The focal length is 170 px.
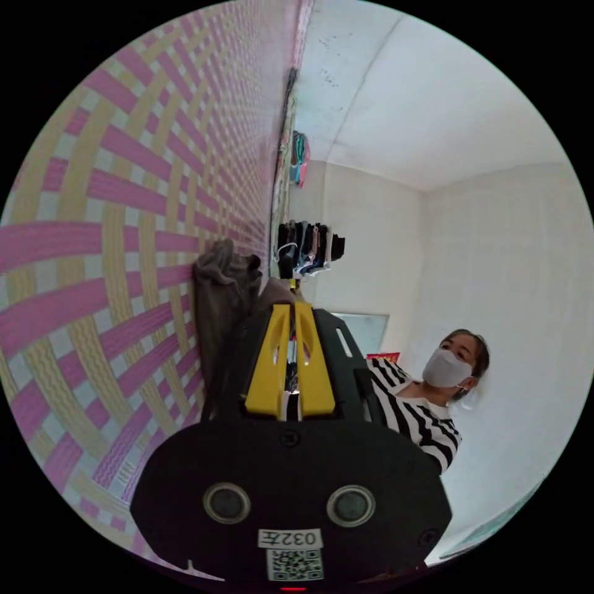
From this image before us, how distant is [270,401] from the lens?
63 mm

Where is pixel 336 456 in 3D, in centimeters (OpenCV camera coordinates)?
(1.1, 4.7, 4.0)

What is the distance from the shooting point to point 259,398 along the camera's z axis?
0.210 ft

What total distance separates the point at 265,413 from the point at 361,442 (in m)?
0.037

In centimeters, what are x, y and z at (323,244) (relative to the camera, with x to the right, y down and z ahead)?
(13.8, -32.5, 95.3)

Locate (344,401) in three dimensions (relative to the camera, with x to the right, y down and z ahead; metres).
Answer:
(0.019, 0.040, 0.063)

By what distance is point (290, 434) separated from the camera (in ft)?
0.155

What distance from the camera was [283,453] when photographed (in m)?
0.041

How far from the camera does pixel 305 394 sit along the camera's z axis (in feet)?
0.217

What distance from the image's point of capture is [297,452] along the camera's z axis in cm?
4.1

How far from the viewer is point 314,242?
939 mm

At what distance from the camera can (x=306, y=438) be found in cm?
4.5

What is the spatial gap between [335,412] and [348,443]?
0.060ft

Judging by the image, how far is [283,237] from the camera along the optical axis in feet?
3.000

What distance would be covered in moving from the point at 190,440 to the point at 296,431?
0.037 meters
